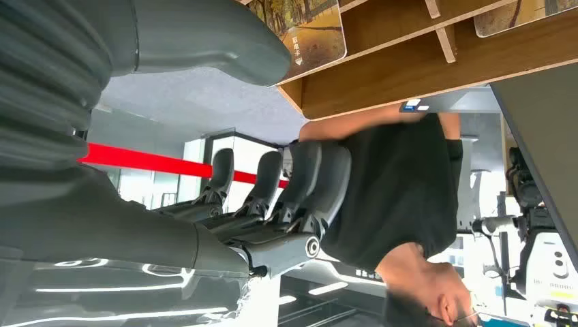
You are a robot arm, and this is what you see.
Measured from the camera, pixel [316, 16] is 0.133 m away.
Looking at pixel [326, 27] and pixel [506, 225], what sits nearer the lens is pixel [326, 27].
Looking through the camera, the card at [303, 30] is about 0.138 m away.
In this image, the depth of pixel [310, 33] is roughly 0.137 m.
